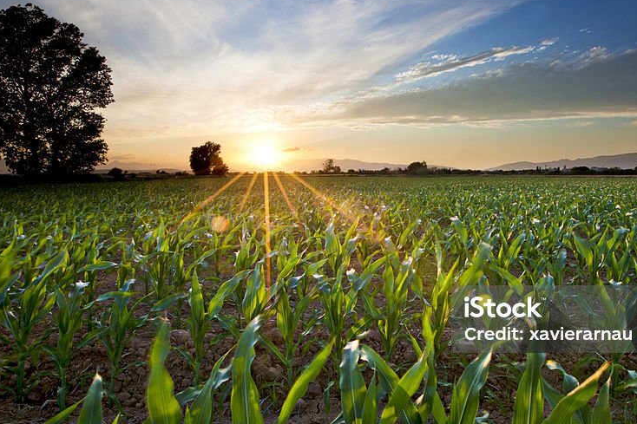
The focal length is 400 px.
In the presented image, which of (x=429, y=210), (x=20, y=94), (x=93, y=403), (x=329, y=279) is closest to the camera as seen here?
(x=93, y=403)

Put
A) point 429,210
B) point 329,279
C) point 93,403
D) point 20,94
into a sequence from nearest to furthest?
1. point 93,403
2. point 329,279
3. point 429,210
4. point 20,94

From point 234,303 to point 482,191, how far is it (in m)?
14.3

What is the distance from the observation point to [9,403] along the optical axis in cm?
249

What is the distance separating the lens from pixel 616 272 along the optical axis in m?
3.16

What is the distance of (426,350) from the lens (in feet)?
4.37

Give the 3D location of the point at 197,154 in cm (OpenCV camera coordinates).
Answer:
(-2294, -1097, 8141)

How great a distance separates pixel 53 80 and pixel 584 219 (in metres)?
34.4

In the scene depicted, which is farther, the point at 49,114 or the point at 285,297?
the point at 49,114

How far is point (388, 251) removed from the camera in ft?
9.84

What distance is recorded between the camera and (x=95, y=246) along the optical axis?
465 cm

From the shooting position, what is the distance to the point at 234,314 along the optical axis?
3643 millimetres

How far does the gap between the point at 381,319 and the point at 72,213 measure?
7.92 metres

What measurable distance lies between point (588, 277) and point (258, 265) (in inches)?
145

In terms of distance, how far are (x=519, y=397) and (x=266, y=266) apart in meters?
3.43

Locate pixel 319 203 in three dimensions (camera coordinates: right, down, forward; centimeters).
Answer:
(10, -23, 1167)

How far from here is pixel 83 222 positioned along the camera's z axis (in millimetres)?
7155

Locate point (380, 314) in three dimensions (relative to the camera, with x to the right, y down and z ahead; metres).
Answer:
(0.43, 0.69, 2.65)

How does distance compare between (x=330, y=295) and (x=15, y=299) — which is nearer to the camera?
(x=330, y=295)

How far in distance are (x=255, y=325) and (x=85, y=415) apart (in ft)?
2.04

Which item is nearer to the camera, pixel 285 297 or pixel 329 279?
pixel 285 297

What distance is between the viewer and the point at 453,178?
42404 millimetres

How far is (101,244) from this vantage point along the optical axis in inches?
204
